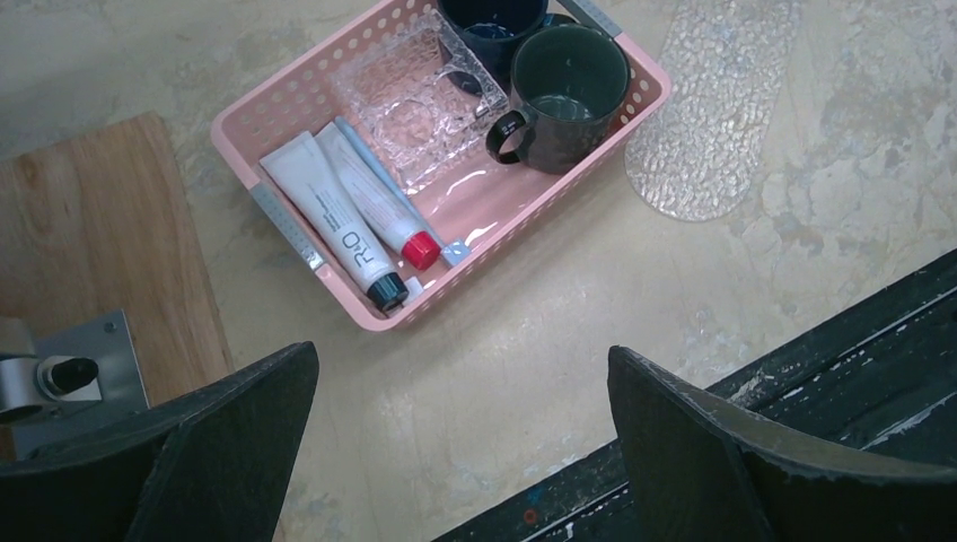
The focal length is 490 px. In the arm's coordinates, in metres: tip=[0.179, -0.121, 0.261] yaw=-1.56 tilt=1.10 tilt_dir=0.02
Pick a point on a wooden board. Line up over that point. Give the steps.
Wooden board: pixel (101, 254)
Where the gripper would land: (477, 384)
Gap right in the image ~ -0.318 m
Gap up in the image ~ 0.103 m
Image right, in the arm's axes = (cos(yaw), sin(yaw)) = (cos(-1.56), sin(-1.56)) = (0.011, -1.000)
Image up, in the arm's axes = (-sin(yaw), cos(yaw)) = (1.000, 0.011)
Move = gap right * image right + gap up * image up = -0.318 * (0.011, -1.000) + 0.103 * (1.000, 0.011) = (0.100, 0.319) m
New position = tip + move = (0.179, -0.121) + (0.100, 0.319) = (0.279, 0.198) m
Distance to move = sqrt(0.100**2 + 0.319**2) = 0.334 m
Lined up before the move (within 0.02 m)? 0.334 >= 0.02, so no
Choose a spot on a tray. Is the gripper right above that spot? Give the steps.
Tray: pixel (480, 211)
Where the gripper would land: (477, 384)
Gap right in the image ~ 0.002 m
Gap up in the image ~ 0.148 m
Image right, in the arm's axes = (cos(yaw), sin(yaw)) = (cos(-1.56), sin(-1.56)) = (0.011, -1.000)
Image up, in the arm's axes = (-sin(yaw), cos(yaw)) = (1.000, 0.011)
Move = gap right * image right + gap up * image up = 0.002 * (0.011, -1.000) + 0.148 * (1.000, 0.011) = (0.148, 0.000) m
New position = tip + move = (0.179, -0.121) + (0.148, 0.000) = (0.327, -0.121) m
Distance to move = sqrt(0.148**2 + 0.000**2) = 0.148 m
Lined up (within 0.02 m)? 0.148 >= 0.02, so no
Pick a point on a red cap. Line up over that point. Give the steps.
Red cap: pixel (420, 251)
Where the gripper would land: (477, 384)
Gap right in the image ~ -0.045 m
Gap up in the image ~ 0.101 m
Image right, in the arm's axes = (cos(yaw), sin(yaw)) = (cos(-1.56), sin(-1.56)) = (0.011, -1.000)
Image up, in the arm's axes = (-sin(yaw), cos(yaw)) = (1.000, 0.011)
Move = gap right * image right + gap up * image up = -0.045 * (0.011, -1.000) + 0.101 * (1.000, 0.011) = (0.101, 0.046) m
New position = tip + move = (0.179, -0.121) + (0.101, 0.046) = (0.280, -0.075) m
Distance to move = sqrt(0.101**2 + 0.046**2) = 0.111 m
Lined up before the move (within 0.02 m)? 0.111 >= 0.02, so no
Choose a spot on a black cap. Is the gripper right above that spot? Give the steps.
Black cap: pixel (387, 293)
Where the gripper would land: (477, 384)
Gap right in the image ~ -0.067 m
Gap up in the image ~ 0.065 m
Image right, in the arm's axes = (cos(yaw), sin(yaw)) = (cos(-1.56), sin(-1.56)) = (0.011, -1.000)
Image up, in the arm's axes = (-sin(yaw), cos(yaw)) = (1.000, 0.011)
Move = gap right * image right + gap up * image up = -0.067 * (0.011, -1.000) + 0.065 * (1.000, 0.011) = (0.064, 0.068) m
New position = tip + move = (0.179, -0.121) + (0.064, 0.068) = (0.243, -0.053) m
Distance to move = sqrt(0.064**2 + 0.068**2) = 0.093 m
Lined up (within 0.02 m)? 0.093 >= 0.02, so no
